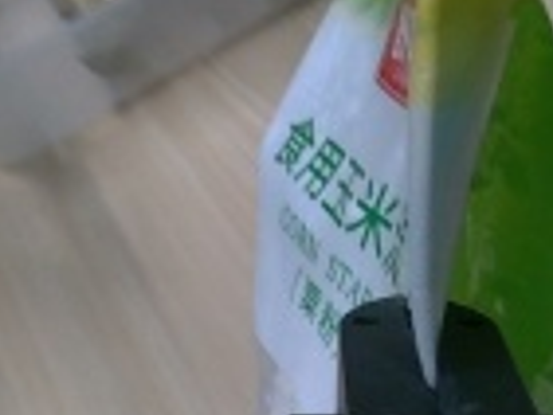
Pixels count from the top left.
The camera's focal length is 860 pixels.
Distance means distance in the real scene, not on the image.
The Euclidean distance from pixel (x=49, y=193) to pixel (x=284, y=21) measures 0.126 metres.
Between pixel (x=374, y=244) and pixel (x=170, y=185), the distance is 0.223 metres.
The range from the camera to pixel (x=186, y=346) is 0.286 metres.
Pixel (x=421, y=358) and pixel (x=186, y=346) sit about 0.205 metres from each other.
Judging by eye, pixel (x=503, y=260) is 0.125 metres from the camera.
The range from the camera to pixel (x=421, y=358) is 0.088 metres.
